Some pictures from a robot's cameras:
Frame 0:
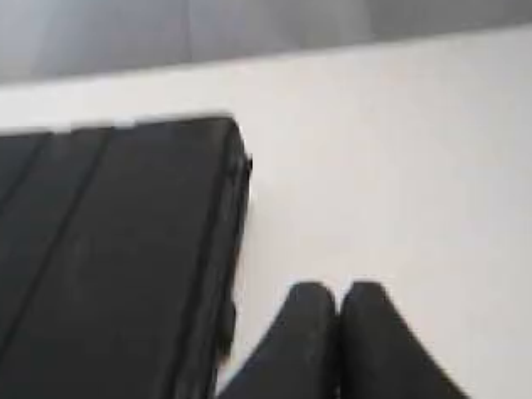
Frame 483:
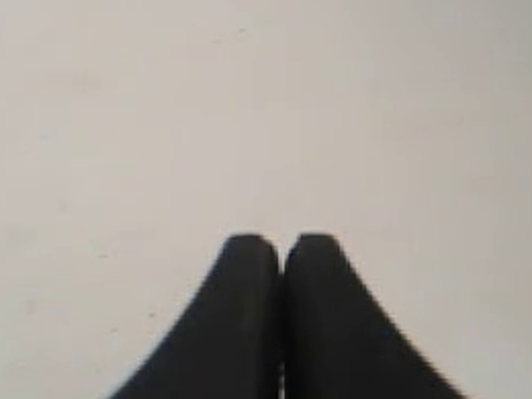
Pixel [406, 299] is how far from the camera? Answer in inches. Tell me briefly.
Pixel [406, 299] sits 14.3 inches from the camera.

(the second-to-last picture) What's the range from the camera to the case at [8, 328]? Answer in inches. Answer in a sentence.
Judging by eye, the case at [8, 328] is 14.3 inches from the camera.

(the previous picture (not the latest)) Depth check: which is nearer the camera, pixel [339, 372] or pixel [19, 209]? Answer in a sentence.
Between pixel [19, 209] and pixel [339, 372], the nearer to the camera turns out to be pixel [339, 372].

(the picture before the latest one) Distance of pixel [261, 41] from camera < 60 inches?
Yep.

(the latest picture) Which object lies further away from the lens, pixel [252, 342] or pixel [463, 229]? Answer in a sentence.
Comparing how far pixel [252, 342] and pixel [463, 229] are from the camera, the farther is pixel [463, 229].

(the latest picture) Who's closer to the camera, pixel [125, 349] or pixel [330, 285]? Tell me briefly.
Depth-wise, of pixel [125, 349] and pixel [330, 285], the nearer is pixel [330, 285].

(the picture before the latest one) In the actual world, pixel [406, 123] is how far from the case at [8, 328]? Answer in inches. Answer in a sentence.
Measured in 3D, the distance from pixel [406, 123] to the case at [8, 328] is 12.3 inches.

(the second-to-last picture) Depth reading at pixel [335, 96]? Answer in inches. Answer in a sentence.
Seen from the camera, pixel [335, 96] lies at a depth of 24.4 inches.

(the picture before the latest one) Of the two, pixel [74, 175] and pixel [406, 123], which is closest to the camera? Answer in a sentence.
In the comparison between pixel [74, 175] and pixel [406, 123], the closer to the camera is pixel [74, 175].

